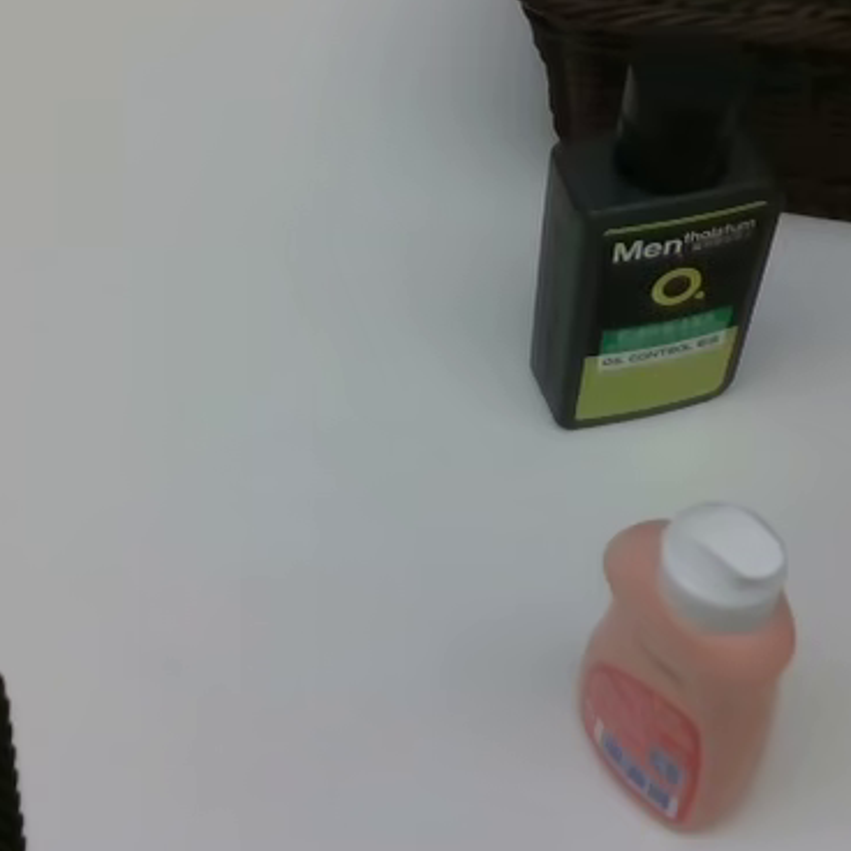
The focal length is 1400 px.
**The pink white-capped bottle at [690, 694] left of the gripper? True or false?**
False.

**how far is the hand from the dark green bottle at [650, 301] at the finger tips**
37.0 cm.

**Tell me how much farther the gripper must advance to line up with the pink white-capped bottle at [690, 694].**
21.6 cm.

